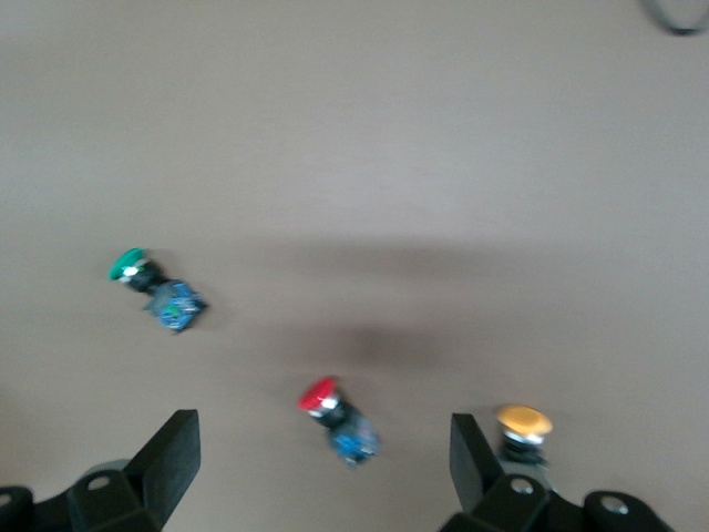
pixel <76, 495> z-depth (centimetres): 10.1
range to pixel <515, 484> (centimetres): 10.4
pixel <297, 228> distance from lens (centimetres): 39.3
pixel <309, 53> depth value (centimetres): 37.0
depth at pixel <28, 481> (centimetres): 46.0
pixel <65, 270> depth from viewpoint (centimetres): 42.2
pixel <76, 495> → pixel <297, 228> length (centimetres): 30.5
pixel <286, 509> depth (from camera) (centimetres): 43.4
